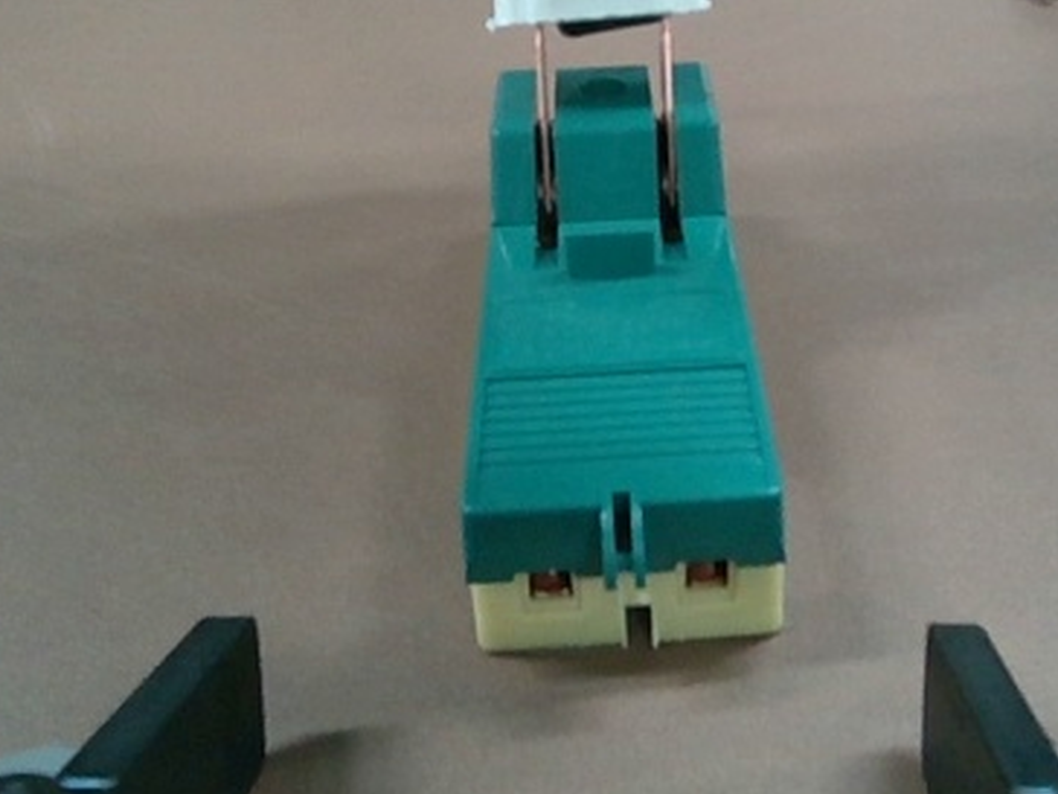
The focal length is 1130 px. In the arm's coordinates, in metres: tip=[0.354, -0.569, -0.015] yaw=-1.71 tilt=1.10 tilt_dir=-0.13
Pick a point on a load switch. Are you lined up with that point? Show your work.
Load switch: at (617, 394)
Going straight down, the gripper lands at: (592, 685)
Gap right in the image ≈ 0.005 m
Gap up in the image ≈ 0.023 m
Image right, in the arm's axes = (cos(yaw), sin(yaw)) = (cos(-1.71), sin(-1.71)) = (-0.139, -0.990)
Image up, in the arm's axes = (-sin(yaw), cos(yaw)) = (0.990, -0.139)
Move = gap right × image right + gap up × image up = 0.005 × (-0.139, -0.990) + 0.023 × (0.990, -0.139) = (0.022, -0.008) m
Target = tip + move = (0.354, -0.569) + (0.022, -0.008) = (0.376, -0.577) m
Distance to move = √(0.022² + (-0.008)²) = 0.023 m
Lined up (within 0.02 m)? 0.023 ≥ 0.02, so no
